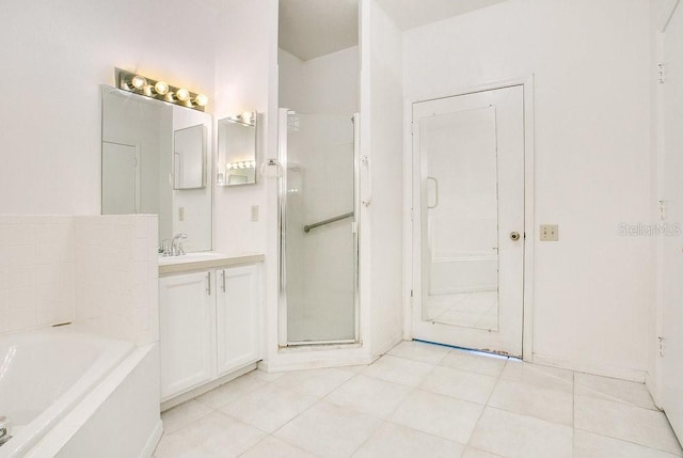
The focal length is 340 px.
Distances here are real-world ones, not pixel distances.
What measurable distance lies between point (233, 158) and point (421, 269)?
1.80 meters

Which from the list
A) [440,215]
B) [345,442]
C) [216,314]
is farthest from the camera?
[440,215]

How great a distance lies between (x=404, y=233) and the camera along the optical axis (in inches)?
119

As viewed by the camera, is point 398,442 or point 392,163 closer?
point 398,442

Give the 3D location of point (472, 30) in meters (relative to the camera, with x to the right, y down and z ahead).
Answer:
(1.05, -1.59, 2.71)

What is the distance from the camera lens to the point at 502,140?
102 inches

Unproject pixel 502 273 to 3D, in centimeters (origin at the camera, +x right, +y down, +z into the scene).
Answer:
(124, 35, 261)

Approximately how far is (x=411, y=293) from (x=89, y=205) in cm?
242

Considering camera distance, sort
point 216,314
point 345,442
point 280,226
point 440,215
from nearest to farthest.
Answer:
point 345,442 → point 216,314 → point 280,226 → point 440,215

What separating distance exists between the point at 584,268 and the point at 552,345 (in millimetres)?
595

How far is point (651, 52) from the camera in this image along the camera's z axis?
209 cm

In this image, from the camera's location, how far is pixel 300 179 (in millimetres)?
2658

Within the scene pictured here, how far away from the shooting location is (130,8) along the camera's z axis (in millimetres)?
2139

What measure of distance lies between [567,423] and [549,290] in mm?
962

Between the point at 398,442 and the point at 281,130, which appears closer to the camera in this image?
the point at 398,442

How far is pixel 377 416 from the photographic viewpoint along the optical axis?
180cm

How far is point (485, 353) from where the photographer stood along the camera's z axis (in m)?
2.66

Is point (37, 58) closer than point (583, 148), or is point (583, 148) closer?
point (37, 58)

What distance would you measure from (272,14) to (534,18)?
6.22ft

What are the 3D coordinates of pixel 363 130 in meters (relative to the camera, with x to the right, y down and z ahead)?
(0.16, -0.74, 2.54)

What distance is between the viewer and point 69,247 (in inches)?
73.1

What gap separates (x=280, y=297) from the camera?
240cm

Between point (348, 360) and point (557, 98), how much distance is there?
7.85ft
